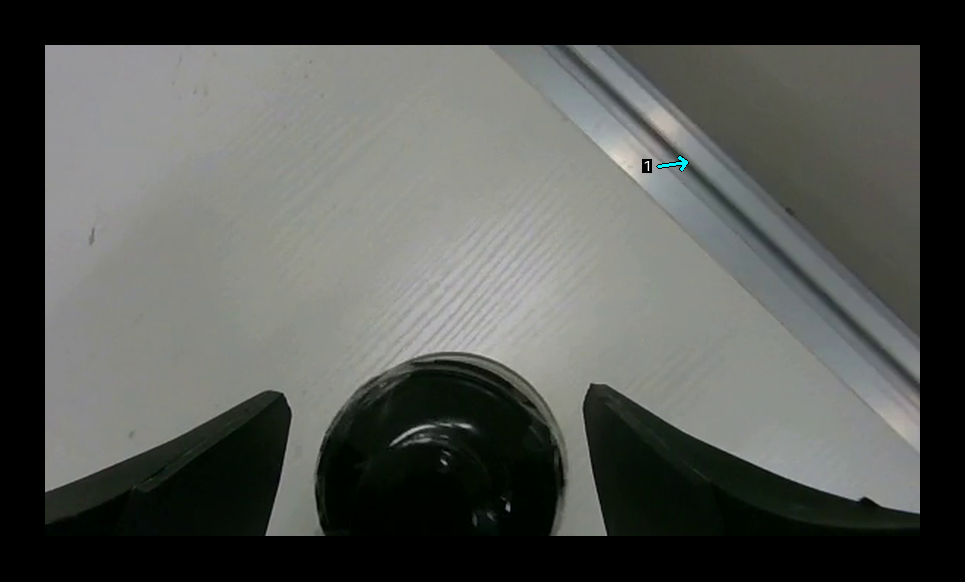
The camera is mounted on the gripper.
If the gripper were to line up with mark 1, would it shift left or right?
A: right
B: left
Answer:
A
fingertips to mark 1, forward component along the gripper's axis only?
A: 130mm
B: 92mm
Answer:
A
